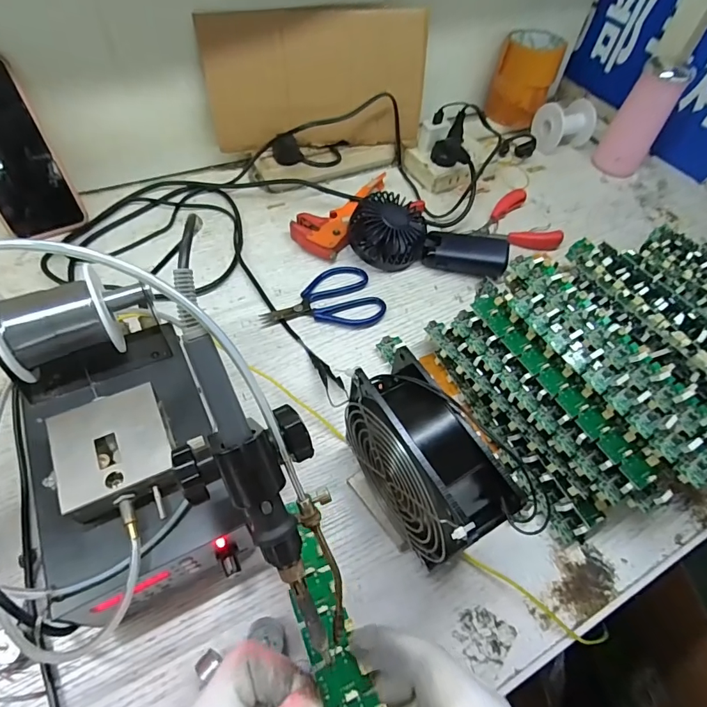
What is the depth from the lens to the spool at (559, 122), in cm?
66.3
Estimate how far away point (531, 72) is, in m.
0.628
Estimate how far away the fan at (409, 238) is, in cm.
50.9
